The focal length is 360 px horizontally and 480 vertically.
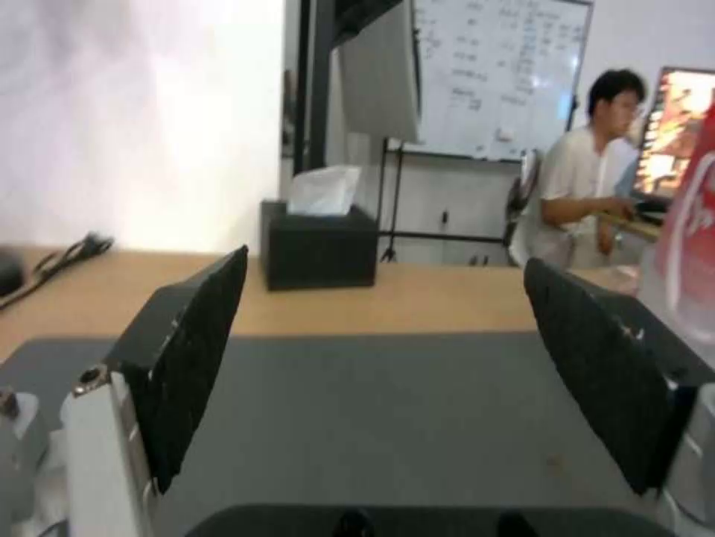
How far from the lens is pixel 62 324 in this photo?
1.537ft

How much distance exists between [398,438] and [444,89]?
3027 mm

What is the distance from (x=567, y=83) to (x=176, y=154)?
3.43 meters

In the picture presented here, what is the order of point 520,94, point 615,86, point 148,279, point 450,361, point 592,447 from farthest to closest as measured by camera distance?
point 520,94 → point 615,86 → point 148,279 → point 450,361 → point 592,447

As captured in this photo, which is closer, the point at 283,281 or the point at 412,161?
the point at 283,281

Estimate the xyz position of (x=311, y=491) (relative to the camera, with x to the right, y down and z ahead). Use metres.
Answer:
(-0.038, 0.141, 0.312)

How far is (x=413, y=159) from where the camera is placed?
3272 mm

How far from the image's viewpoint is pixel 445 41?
285.7cm

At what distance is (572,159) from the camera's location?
210.1 cm

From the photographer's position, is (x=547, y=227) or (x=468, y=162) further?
(x=468, y=162)

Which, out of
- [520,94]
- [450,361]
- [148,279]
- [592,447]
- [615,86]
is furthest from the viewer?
[520,94]

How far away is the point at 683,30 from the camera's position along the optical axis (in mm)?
3140

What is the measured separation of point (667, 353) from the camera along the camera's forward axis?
0.264 ft

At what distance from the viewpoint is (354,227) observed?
64.5 cm

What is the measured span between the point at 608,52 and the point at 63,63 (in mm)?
3792

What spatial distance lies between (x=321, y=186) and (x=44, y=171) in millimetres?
498

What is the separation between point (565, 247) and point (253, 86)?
1923mm

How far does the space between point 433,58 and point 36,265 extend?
2.85 metres

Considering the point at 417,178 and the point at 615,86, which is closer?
the point at 615,86

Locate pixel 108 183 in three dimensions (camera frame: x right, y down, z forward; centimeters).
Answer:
(-46.0, -12.4, 67.0)

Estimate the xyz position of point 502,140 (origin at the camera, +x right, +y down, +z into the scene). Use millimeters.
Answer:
(1310, -885, 3263)

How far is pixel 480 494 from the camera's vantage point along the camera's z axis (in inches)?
12.92

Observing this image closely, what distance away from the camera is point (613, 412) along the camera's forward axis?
0.293 ft
